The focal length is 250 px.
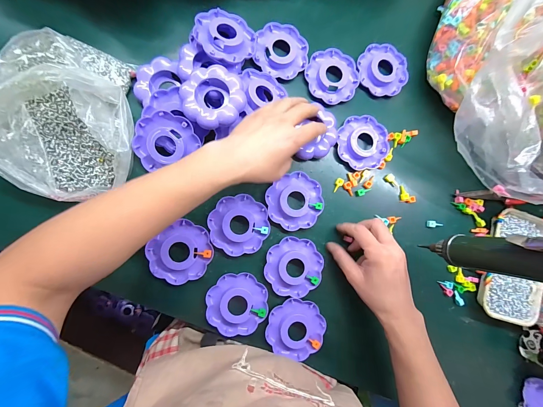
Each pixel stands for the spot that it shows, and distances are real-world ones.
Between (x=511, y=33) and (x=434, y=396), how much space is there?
0.432 meters

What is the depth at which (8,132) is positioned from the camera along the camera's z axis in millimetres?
303

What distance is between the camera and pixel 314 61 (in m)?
0.399

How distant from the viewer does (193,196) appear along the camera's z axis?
0.833ft

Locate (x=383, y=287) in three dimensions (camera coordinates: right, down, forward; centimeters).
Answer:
(13.9, 10.5, 31.3)

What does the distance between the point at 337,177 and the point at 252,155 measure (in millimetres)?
172

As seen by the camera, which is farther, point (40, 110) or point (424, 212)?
point (424, 212)

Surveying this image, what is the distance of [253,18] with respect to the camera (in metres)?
0.399

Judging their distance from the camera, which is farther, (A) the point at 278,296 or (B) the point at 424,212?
(B) the point at 424,212

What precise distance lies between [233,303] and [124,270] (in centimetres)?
15.4

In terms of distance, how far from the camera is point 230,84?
13.19 inches

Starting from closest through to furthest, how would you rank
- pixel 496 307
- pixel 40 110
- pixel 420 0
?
pixel 40 110
pixel 496 307
pixel 420 0

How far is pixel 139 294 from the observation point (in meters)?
0.343

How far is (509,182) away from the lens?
1.235 feet

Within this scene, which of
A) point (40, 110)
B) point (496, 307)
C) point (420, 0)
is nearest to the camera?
point (40, 110)

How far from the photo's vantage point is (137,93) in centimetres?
35.0

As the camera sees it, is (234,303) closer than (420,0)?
Yes

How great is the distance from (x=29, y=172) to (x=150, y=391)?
296 mm

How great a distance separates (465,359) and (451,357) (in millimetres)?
25

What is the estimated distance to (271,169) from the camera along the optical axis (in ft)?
0.971

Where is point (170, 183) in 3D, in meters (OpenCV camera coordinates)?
(-0.099, -0.020, 0.247)

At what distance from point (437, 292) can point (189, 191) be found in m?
0.423

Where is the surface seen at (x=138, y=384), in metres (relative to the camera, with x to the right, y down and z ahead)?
(-0.127, 0.172, 0.240)
